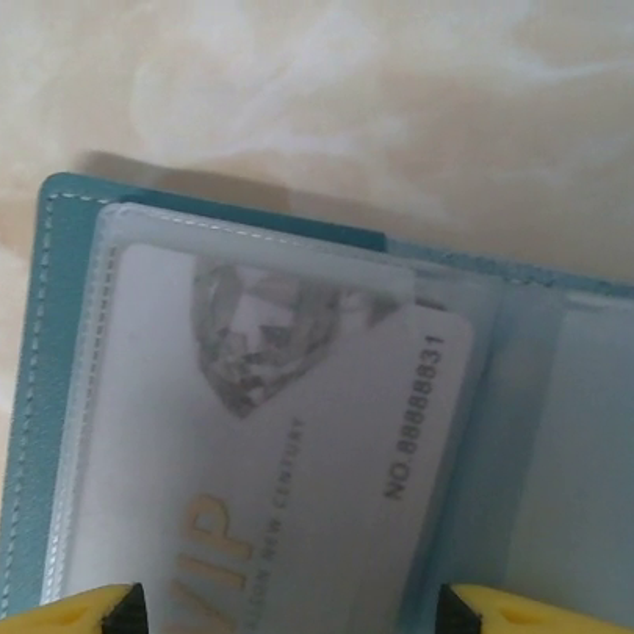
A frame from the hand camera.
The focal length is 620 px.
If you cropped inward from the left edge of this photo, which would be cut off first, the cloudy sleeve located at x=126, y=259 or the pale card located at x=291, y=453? the cloudy sleeve
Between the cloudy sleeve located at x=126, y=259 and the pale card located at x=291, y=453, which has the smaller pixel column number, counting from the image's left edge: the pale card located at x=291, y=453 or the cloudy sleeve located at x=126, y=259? the cloudy sleeve
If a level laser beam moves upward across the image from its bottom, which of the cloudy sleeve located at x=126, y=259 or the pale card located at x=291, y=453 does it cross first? the pale card
